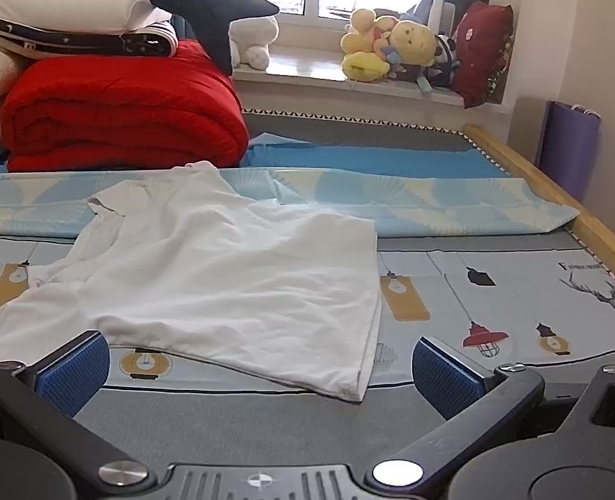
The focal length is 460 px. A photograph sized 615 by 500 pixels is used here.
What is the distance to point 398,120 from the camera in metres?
1.704

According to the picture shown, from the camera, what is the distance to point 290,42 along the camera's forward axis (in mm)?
2167

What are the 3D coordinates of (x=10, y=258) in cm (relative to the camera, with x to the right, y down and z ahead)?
(-51.8, 1.8, 70.8)

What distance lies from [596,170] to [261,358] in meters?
1.541

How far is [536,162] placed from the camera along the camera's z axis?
5.288 feet

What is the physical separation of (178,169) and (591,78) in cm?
157.3

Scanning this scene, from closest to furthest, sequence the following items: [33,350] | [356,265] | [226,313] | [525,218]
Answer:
[33,350], [226,313], [356,265], [525,218]

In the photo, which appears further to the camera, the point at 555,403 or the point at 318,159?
the point at 318,159

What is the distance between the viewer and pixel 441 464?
6.4 centimetres

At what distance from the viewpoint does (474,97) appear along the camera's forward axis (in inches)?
66.41

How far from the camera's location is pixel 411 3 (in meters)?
2.194

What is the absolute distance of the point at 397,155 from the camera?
1.415m

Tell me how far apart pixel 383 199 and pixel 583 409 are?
104.5 centimetres

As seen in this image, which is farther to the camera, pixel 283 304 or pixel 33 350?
pixel 283 304

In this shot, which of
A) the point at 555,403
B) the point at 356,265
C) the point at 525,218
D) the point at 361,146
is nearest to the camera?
the point at 555,403

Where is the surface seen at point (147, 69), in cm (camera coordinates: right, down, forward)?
(-37.0, -42.5, 100.1)

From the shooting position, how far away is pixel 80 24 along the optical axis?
0.949 meters

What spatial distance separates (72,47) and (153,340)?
0.809 m

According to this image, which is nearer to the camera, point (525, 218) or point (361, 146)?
point (525, 218)

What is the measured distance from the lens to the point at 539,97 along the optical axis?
1.702 meters

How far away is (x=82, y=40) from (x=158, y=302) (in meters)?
0.738

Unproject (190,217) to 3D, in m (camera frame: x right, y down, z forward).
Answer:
(-0.219, -0.060, 0.863)

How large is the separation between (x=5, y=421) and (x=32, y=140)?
1116 mm
